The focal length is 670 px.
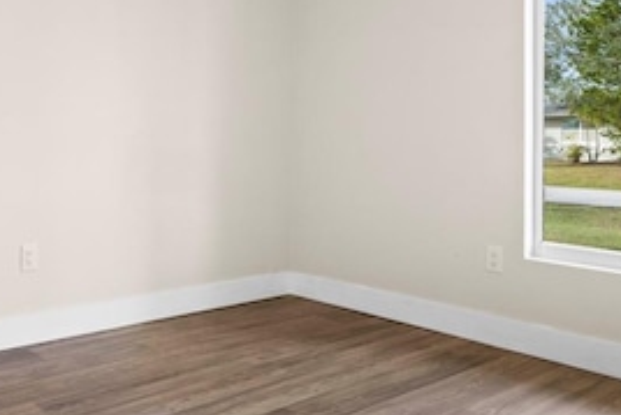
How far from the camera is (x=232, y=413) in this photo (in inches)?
99.8

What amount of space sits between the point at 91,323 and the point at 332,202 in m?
1.71

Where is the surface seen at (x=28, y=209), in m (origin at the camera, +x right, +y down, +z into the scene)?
(-1.42, 0.01, 3.17)

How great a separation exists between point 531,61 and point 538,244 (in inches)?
35.8

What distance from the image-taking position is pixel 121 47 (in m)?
3.56

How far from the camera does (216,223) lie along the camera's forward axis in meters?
4.15

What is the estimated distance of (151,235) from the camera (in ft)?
12.3

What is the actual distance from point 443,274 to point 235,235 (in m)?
1.28

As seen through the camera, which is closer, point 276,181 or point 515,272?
point 515,272

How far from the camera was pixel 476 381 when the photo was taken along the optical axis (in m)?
3.06

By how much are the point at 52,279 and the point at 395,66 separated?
2270 millimetres

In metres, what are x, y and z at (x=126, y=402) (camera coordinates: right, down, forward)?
(-0.74, 0.78, 2.57)

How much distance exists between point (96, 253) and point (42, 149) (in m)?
0.64

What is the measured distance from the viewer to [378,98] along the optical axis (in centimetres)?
410

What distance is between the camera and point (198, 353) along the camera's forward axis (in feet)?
10.5

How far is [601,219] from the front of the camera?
3.52 m

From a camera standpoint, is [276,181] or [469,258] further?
[276,181]

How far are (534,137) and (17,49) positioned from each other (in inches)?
103

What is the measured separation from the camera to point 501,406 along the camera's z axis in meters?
2.78

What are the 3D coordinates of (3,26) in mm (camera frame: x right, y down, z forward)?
(-1483, -875, 3025)

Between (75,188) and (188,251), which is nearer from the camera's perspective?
(75,188)
